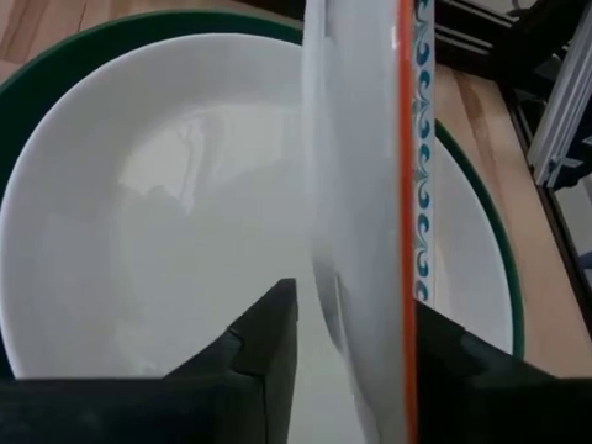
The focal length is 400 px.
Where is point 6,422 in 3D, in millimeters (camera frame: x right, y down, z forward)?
(-26, 18, 35)

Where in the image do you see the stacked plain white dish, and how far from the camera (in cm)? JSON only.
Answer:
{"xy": [147, 222], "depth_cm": 16.2}

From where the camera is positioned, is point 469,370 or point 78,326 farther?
point 78,326

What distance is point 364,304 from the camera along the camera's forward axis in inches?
2.81

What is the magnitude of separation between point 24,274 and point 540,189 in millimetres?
348

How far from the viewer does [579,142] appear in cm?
43.5

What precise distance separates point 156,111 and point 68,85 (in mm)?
34

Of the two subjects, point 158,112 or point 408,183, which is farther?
point 158,112

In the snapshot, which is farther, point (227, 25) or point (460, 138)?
point (460, 138)

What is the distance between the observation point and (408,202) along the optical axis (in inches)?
2.50

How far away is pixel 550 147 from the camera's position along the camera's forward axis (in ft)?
1.04

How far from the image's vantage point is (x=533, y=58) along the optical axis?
34.5 centimetres

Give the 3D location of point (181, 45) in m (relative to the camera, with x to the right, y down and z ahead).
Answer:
(-0.050, -0.077, 0.174)

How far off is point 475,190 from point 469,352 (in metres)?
0.18

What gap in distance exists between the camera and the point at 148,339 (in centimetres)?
14.5

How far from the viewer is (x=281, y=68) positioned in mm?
207

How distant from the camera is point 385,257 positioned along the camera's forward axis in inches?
2.64

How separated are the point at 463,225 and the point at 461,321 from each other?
54 millimetres
